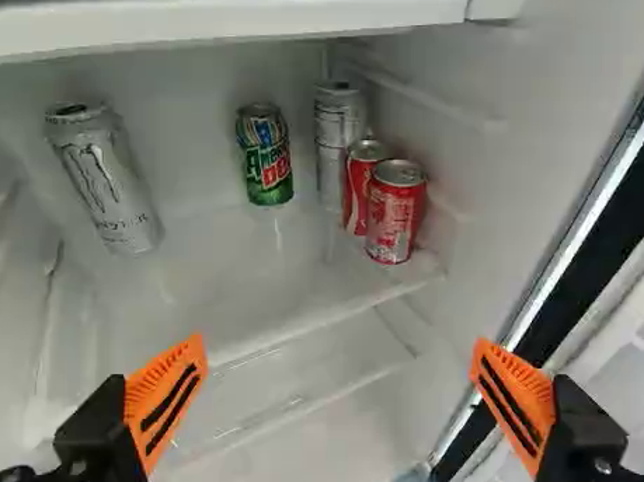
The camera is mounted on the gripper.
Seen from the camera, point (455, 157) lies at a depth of 0.313 m.
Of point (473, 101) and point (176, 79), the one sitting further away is point (176, 79).
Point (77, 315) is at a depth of 0.389 m.
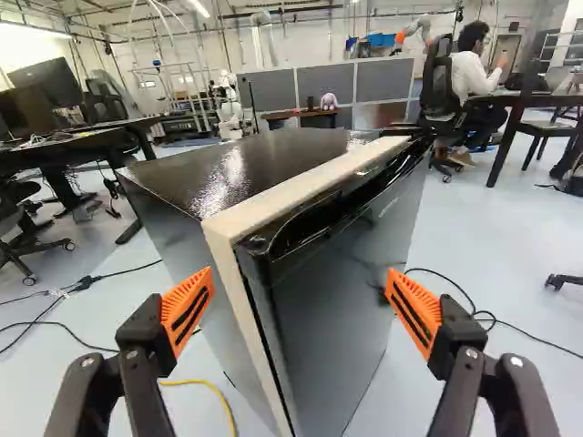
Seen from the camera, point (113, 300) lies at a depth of 1.165 m.
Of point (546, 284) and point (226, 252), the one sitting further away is point (546, 284).
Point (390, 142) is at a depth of 0.395 m.
